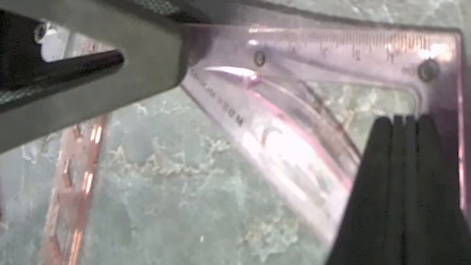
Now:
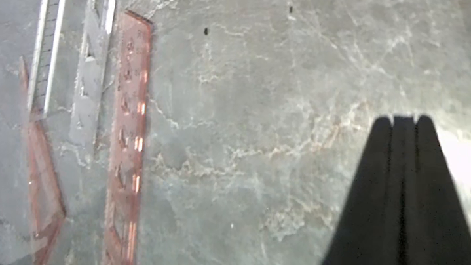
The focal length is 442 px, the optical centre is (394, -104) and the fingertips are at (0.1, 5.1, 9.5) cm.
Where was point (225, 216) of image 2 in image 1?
[195, 226]
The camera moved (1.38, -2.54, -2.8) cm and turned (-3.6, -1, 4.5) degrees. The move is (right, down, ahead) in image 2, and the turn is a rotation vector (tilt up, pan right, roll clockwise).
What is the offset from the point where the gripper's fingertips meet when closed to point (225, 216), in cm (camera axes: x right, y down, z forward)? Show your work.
Match in image 1: (195, 226)
Lens distortion: small, but non-square pixels can throw off triangulation
Estimated depth ≈ 17.6 cm
Right of the camera ≈ -6.7 cm
Down from the camera ≈ 11.9 cm
Offset = (right, down, depth) − fingertips = (-6.7, 11.9, 17.6) − (0.1, 5.1, 9.5) = (-6.8, 6.8, 8.1) cm
Between the fingers? no
